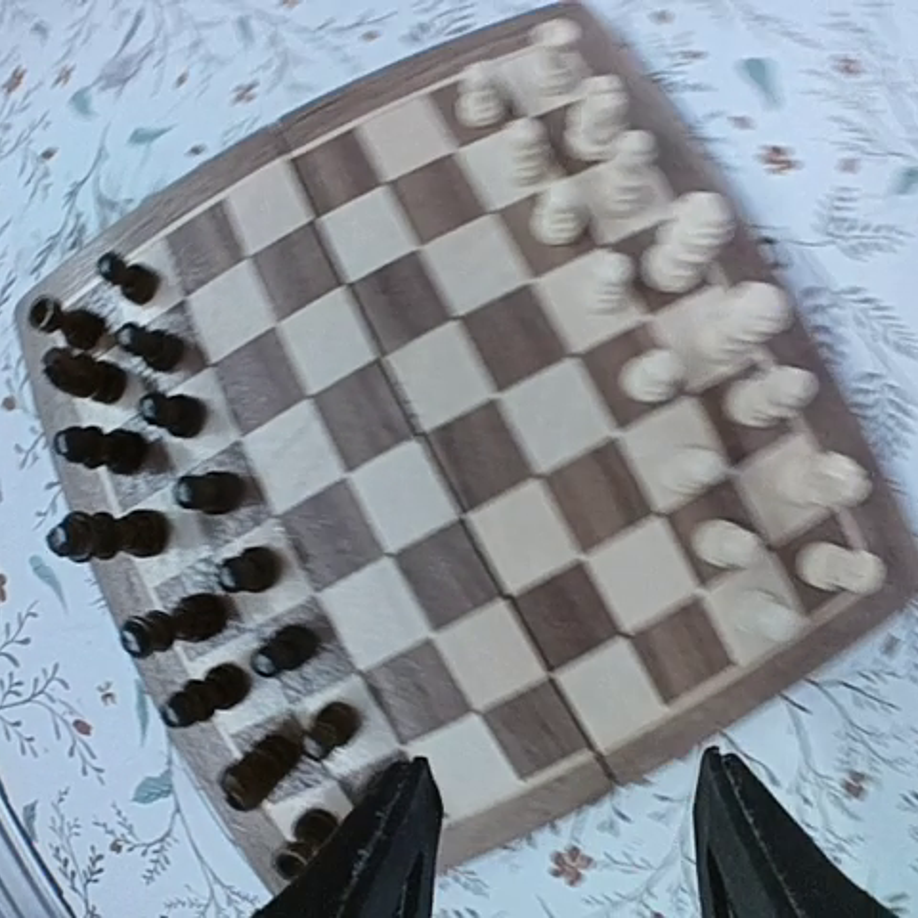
Q1. How much should the end effector move right or left, up or down, and forward or back to get to the board at (404, 364)? Answer in a sentence.
A1. In the tool frame, the board at (404, 364) is offset from the fingertips by 5.2 cm left, 2.2 cm up and 14.8 cm forward.

Q2. Which way and how far, horizontally and vertically, to line the fingers up with the dark pawn at (81, 326)? Answer in a sentence.
A2. The end effector points straight at the dark pawn at (81, 326) after shifting 18.4 cm left and 4.5 cm up.

Q3. Report the distance the dark pawn at (81, 326) lies ahead of the fingertips along the gripper's heading. Answer in a sentence.
A3. The forward distance from the fingertips along the tool axis to the dark pawn at (81, 326) is 14.5 cm.

